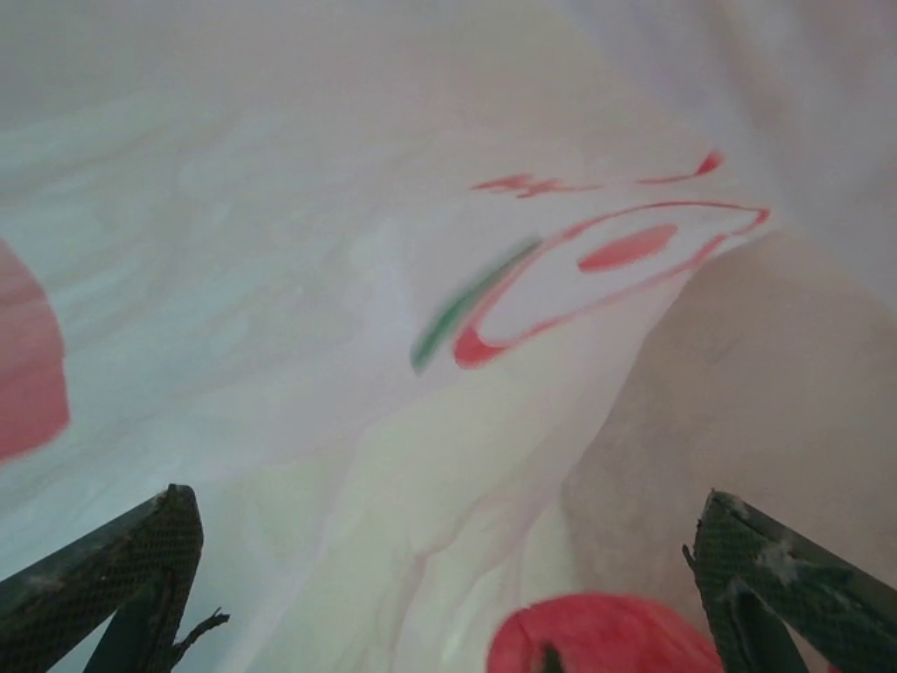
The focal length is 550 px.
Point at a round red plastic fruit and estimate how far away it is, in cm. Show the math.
Position in the image: (603, 642)
Opposite edges: (496, 633), (700, 633)
Span in the image = 700 - 496 = 204 px
Physical span ≈ 7.3 cm
Depth = focal length × physical span / span in the image = 550 × 7.3 / 204 = 19.7 cm
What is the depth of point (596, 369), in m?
0.228
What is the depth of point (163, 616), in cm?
8.4
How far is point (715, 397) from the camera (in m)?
0.193
